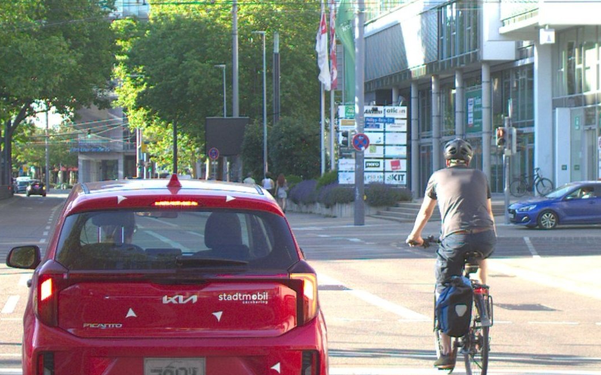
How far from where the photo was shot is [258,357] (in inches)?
390

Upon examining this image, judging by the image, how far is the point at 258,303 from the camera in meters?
9.93

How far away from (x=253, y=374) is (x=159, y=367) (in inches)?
19.2

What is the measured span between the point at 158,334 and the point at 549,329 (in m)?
10.5

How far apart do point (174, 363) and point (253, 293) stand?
53cm

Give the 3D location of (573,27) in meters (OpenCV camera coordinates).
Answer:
(9.96, -5.82, 71.69)

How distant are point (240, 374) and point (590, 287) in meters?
17.9

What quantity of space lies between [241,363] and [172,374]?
1.14 feet

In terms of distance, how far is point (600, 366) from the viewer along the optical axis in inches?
629

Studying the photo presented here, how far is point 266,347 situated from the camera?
993 centimetres

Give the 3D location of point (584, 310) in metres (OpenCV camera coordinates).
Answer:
(3.26, 1.40, 22.49)

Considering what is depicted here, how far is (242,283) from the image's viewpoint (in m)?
9.96

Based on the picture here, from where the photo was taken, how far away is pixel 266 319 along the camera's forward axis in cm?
996

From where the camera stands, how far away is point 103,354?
9.87 meters

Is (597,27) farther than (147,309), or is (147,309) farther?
(597,27)

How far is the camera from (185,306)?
989 cm

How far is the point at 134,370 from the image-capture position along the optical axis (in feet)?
32.3

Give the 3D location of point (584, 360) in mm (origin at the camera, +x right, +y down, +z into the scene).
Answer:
(2395, 1452, 16532)

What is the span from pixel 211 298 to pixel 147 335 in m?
0.37
